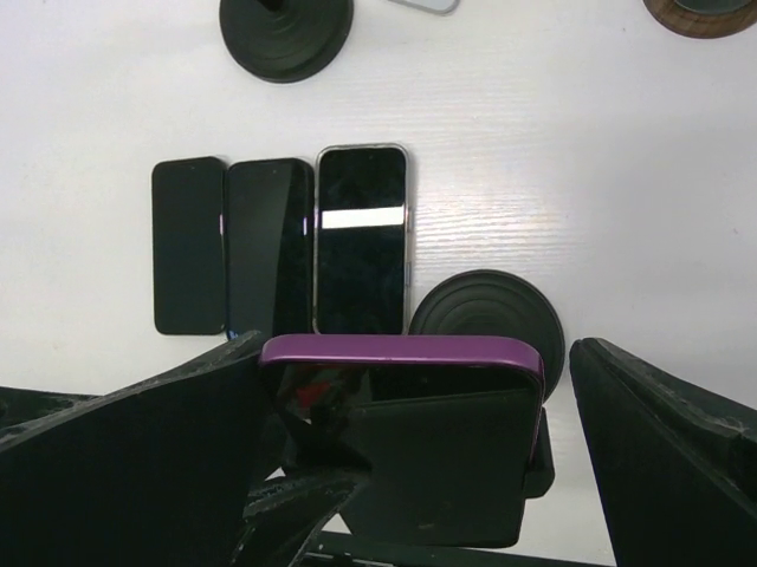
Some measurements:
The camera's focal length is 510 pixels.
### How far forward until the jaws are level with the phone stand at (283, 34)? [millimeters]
320

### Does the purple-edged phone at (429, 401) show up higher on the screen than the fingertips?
no

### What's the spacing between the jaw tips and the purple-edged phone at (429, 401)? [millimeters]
26

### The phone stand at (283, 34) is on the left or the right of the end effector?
left

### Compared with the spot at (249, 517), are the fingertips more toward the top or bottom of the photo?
top

